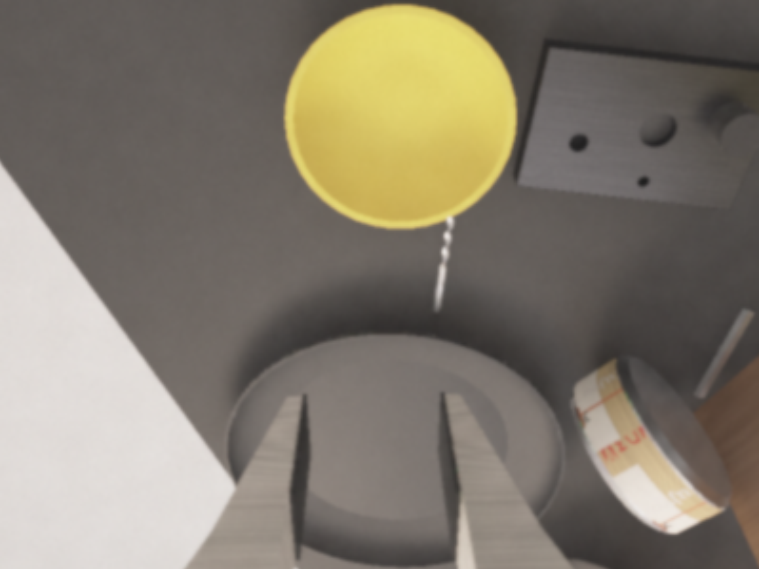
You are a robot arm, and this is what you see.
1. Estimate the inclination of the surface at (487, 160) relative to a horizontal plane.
61 deg
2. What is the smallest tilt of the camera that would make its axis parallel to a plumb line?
34 deg
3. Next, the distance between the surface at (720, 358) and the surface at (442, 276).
16 centimetres
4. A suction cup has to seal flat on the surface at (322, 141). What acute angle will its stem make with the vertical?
51 deg
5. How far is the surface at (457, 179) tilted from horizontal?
55 deg
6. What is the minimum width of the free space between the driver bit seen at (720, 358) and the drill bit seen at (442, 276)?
15 centimetres
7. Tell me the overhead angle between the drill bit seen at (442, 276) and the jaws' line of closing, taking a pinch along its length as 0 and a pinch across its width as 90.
85 deg
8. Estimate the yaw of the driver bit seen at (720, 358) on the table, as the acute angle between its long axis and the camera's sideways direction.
81 deg
